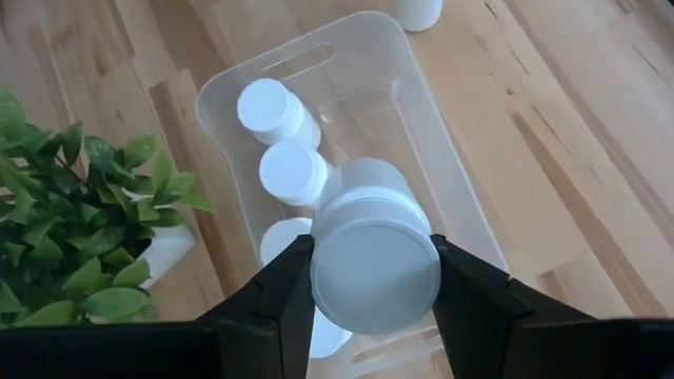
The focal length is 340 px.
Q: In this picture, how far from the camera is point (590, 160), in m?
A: I'd say 0.245 m.
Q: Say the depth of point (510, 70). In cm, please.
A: Roughly 26.6 cm.
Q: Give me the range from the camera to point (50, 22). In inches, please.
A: Roughly 14.4 in.
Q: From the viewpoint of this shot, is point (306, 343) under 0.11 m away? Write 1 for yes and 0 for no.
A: 1
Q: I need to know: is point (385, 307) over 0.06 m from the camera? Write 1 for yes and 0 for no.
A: 1
